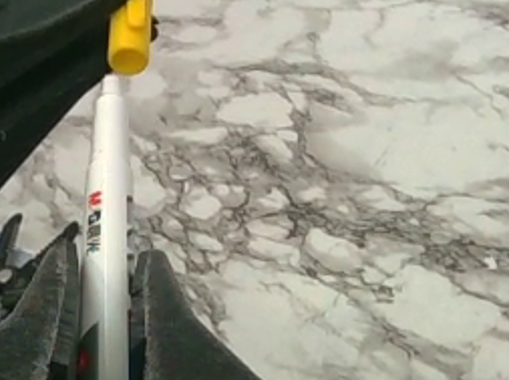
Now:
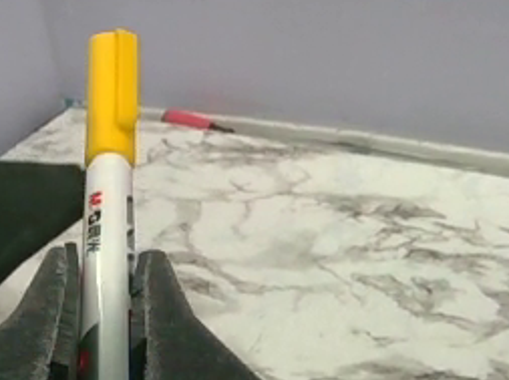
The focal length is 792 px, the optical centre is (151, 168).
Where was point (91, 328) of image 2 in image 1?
moved
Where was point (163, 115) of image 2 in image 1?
out of view
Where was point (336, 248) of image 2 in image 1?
[478, 59]
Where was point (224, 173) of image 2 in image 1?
out of view
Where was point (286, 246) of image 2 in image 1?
[422, 56]
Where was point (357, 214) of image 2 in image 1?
[505, 22]
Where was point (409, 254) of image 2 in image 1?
out of view
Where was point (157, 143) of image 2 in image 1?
out of view
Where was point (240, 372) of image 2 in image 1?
on the gripper
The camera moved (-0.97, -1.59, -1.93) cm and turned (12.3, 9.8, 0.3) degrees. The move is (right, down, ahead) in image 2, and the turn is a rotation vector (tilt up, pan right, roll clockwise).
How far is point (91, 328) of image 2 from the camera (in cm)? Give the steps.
Match in image 1: it moved, so can't triangulate
Depth ~ 12.6 cm
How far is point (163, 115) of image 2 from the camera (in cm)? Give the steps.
Match in image 1: out of view, so can't triangulate
Depth ~ 83.4 cm
